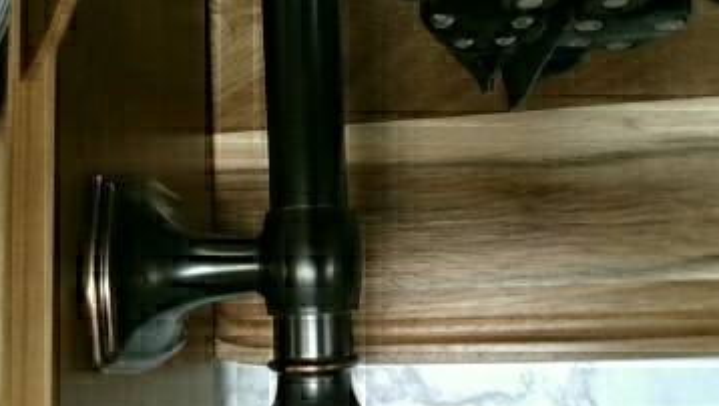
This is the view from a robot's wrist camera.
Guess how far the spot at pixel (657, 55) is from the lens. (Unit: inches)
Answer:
8.9 in.
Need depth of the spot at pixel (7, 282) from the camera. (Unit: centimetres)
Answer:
14.5 cm.
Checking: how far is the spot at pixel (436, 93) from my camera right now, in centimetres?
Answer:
23.7 cm.
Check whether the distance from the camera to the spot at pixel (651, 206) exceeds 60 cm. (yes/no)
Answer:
No.
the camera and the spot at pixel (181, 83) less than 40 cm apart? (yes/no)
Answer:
Yes.
